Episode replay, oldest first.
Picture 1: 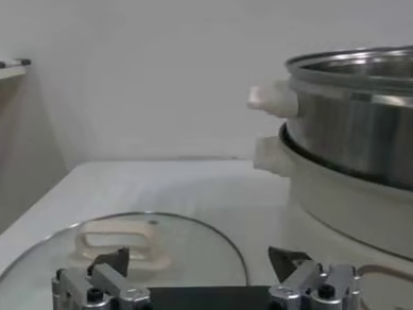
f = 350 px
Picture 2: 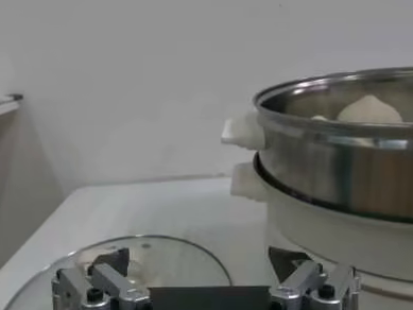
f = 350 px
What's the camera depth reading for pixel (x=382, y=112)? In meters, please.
0.419 metres.

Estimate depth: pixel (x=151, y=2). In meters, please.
0.654 metres.

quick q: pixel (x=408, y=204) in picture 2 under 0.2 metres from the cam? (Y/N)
N.

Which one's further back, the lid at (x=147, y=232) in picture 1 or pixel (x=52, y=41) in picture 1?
Pixel (x=52, y=41) in picture 1.

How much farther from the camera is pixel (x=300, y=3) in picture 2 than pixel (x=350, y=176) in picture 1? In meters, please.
0.379 metres.

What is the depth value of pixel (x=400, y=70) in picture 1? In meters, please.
0.442 metres.

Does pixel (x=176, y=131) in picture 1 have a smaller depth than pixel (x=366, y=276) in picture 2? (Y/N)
N.

